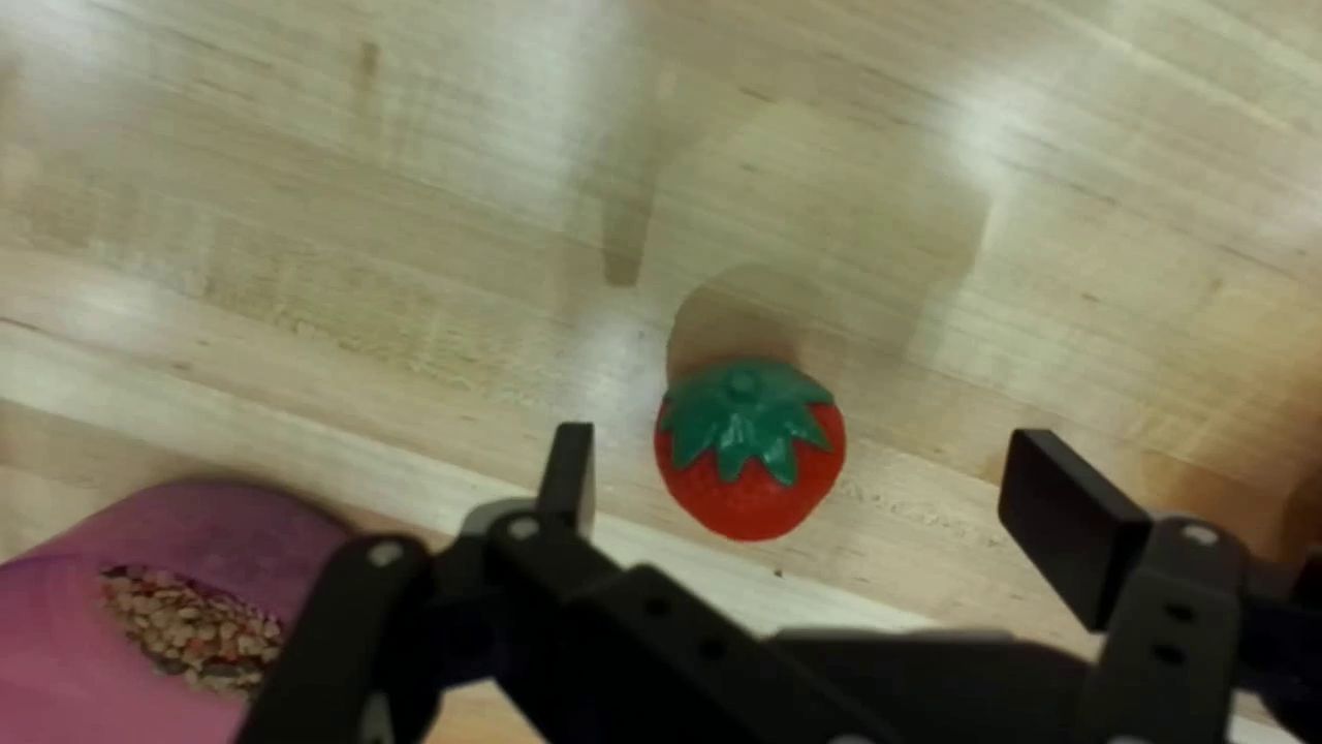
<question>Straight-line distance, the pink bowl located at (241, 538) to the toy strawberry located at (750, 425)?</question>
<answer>About 138 millimeters.</answer>
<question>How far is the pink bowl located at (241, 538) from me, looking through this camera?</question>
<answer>About 199 millimeters.</answer>
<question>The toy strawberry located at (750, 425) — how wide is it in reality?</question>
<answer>About 42 millimeters.</answer>
